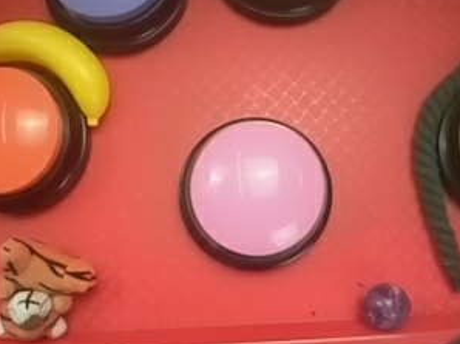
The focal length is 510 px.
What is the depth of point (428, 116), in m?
0.29
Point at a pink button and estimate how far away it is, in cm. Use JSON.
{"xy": [257, 182], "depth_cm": 27.2}
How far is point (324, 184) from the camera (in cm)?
27.5
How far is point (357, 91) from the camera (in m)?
0.31
